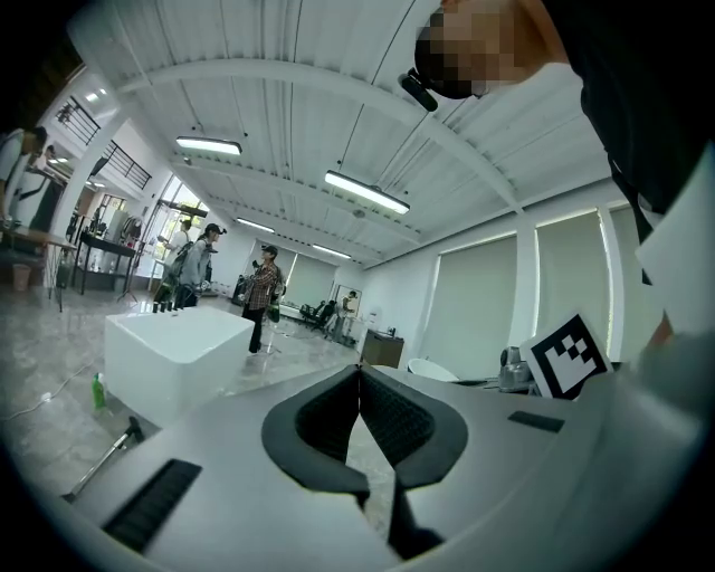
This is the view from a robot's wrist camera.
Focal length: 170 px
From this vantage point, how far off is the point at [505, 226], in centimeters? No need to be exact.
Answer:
About 181 centimeters from the camera.
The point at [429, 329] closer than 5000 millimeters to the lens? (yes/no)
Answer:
yes
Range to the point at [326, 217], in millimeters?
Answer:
Around 3694 millimeters.
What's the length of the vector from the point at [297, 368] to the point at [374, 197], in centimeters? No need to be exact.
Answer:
About 269 centimeters apart.
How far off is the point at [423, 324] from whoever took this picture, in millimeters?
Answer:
I'd estimate 2946 millimeters.
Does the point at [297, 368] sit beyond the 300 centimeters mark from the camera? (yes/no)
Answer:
no
